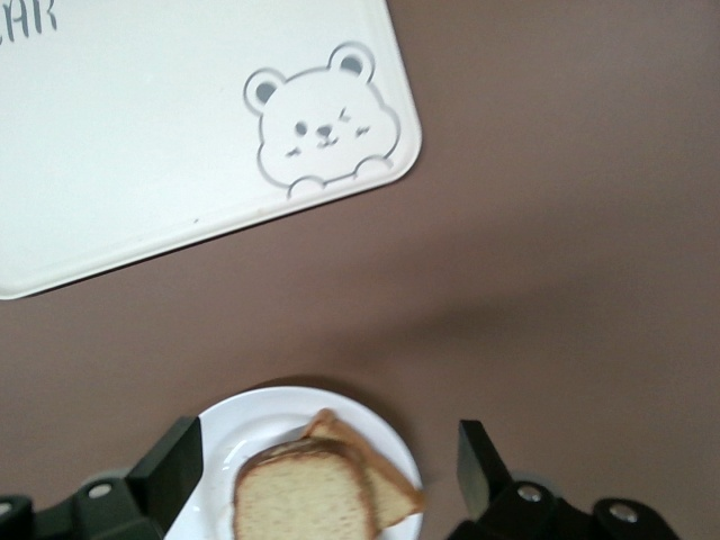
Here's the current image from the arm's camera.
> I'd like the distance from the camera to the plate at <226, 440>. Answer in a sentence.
The plate at <226, 440> is at a depth of 37.2 cm.
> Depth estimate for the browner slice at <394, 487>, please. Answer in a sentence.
The browner slice at <394, 487> is at a depth of 34.9 cm.
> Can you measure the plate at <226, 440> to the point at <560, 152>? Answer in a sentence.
The estimated distance from the point at <560, 152> to the plate at <226, 440> is 37.2 cm.
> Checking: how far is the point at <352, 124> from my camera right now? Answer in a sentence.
The distance between the camera and the point at <352, 124> comes out to 34.4 cm.
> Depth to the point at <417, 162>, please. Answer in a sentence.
The z-distance from the camera to the point at <417, 162> is 35.5 cm.
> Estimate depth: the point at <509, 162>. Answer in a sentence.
The camera depth at the point at <509, 162> is 35.8 cm.
